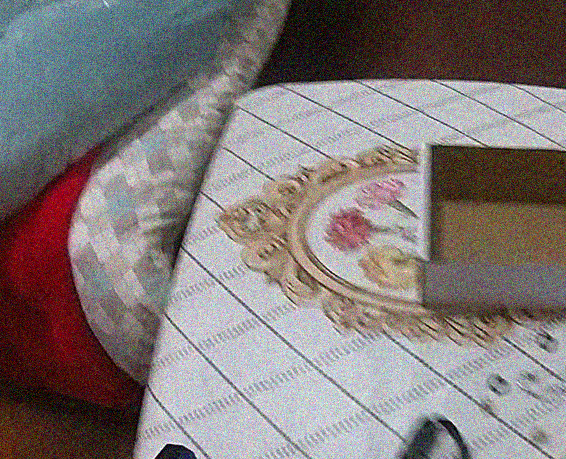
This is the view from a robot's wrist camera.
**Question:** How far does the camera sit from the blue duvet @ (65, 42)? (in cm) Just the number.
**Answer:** 49.0

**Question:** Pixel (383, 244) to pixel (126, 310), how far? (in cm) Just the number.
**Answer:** 27.3

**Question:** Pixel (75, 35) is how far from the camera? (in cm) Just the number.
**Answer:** 49.6

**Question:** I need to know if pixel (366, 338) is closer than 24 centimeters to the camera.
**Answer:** No.

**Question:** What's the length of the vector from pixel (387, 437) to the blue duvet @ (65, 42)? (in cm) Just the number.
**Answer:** 53.7

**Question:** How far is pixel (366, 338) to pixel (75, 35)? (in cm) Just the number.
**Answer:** 47.5

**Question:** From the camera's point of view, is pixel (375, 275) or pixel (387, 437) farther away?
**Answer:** pixel (375, 275)

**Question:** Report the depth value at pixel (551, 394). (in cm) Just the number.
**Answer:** 30.5

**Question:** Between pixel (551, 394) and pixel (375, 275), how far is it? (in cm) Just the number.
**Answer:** 18.1

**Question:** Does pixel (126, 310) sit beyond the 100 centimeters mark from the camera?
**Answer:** No.

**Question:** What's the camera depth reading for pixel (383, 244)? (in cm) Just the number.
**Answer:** 42.2

